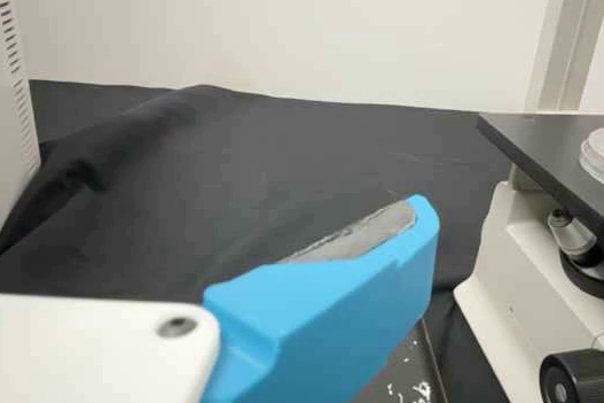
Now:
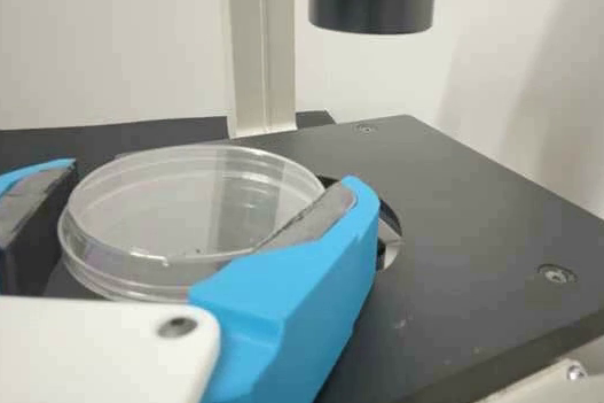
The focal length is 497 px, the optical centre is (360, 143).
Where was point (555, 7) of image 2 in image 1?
out of view
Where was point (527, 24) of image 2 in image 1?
out of view
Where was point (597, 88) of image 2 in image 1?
out of view
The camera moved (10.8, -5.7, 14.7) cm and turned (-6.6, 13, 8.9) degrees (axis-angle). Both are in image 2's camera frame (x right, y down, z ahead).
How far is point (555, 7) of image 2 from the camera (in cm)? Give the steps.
Match in image 1: out of view, so can't triangulate
Depth ≈ 37.8 cm
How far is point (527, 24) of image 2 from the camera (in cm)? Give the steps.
Match in image 1: out of view, so can't triangulate
Depth ≈ 40.3 cm
